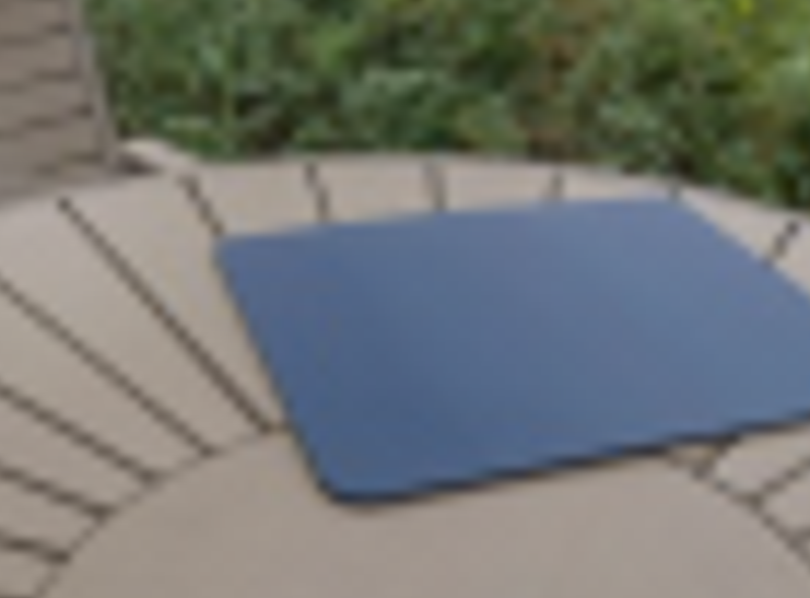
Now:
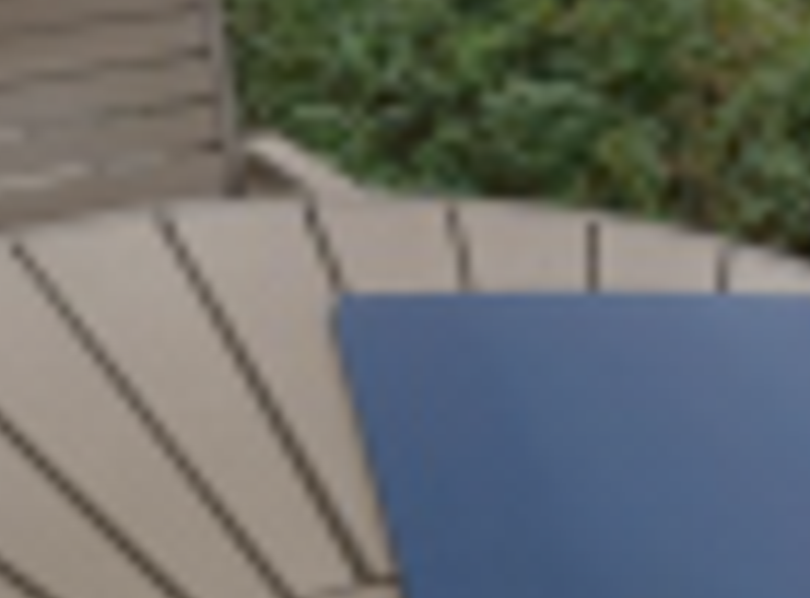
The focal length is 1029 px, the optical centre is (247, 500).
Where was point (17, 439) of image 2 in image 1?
out of view
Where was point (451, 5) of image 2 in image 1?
[305, 7]
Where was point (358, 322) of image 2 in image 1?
[237, 254]
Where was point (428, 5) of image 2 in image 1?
[283, 9]
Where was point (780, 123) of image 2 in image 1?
[628, 79]
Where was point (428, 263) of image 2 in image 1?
[292, 205]
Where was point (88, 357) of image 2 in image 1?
[14, 306]
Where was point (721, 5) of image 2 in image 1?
out of view
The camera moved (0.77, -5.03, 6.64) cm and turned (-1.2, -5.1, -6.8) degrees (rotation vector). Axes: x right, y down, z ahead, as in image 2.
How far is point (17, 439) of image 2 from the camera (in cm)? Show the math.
In image 1: out of view, so can't triangulate
Depth: about 33.7 cm
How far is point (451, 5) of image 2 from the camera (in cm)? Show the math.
In image 1: (305, 7)
Lens distortion: too large to triangulate
Depth: about 205.3 cm
